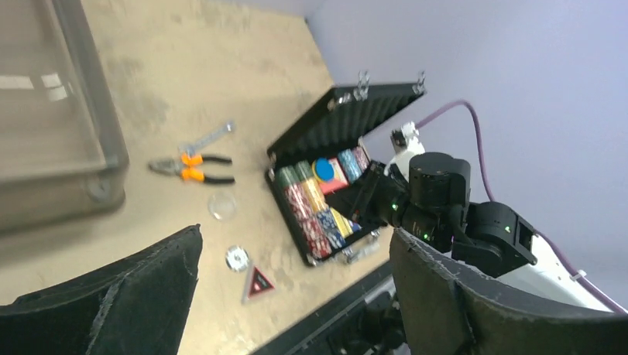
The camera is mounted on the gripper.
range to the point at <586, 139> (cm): 60.2
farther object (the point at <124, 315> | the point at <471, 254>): point at <471, 254>
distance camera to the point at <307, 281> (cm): 62.3
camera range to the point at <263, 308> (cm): 54.7
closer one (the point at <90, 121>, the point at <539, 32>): point at <90, 121>
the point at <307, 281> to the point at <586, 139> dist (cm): 57.5
